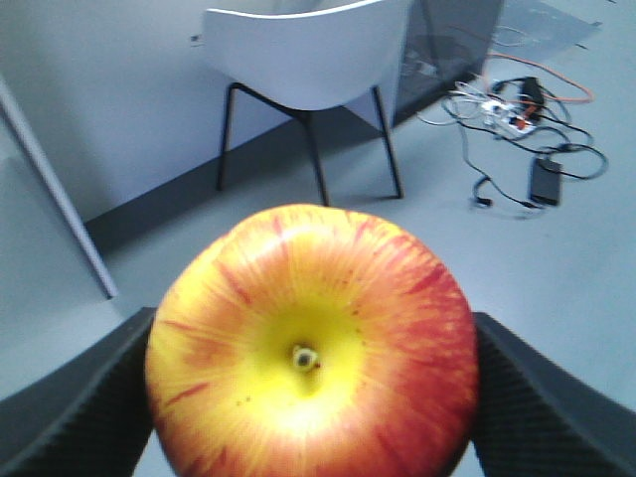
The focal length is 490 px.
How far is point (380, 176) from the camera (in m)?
1.812
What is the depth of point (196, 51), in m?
1.509
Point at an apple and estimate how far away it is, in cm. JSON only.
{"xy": [312, 345], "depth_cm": 10.2}
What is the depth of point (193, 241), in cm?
158.2
